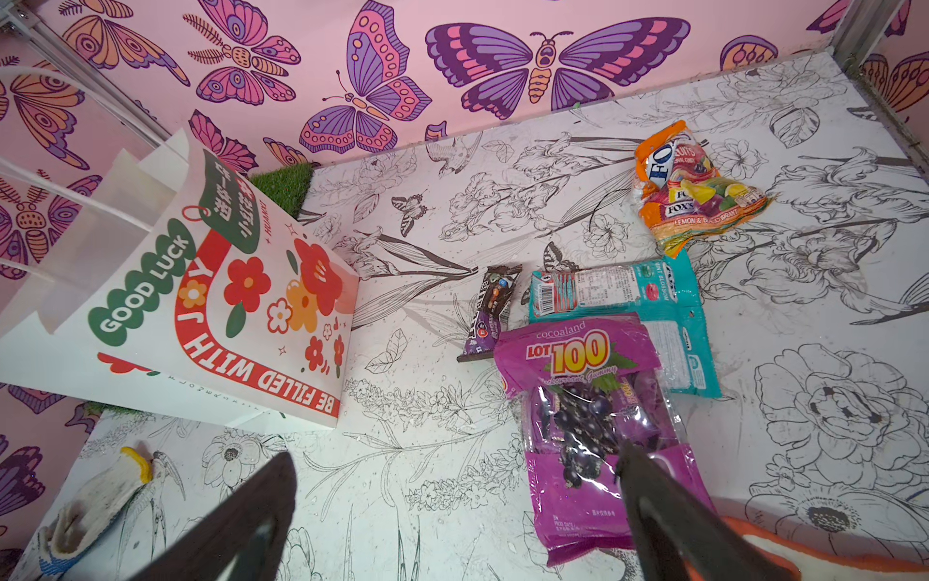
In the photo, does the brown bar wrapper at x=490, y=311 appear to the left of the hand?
No
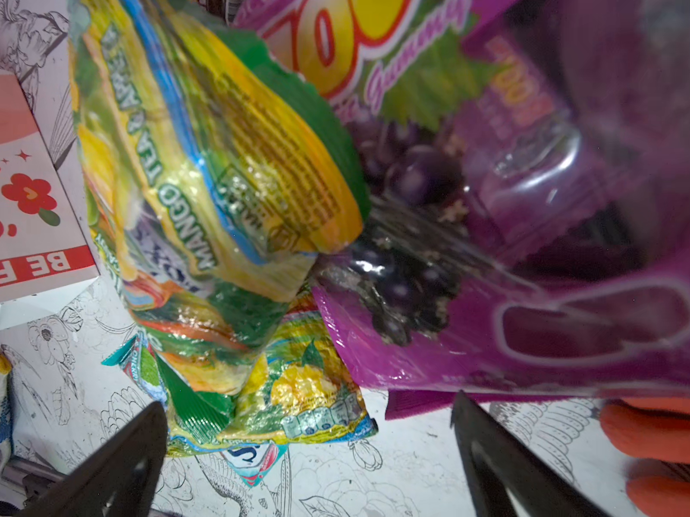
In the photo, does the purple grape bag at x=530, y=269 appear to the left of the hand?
No
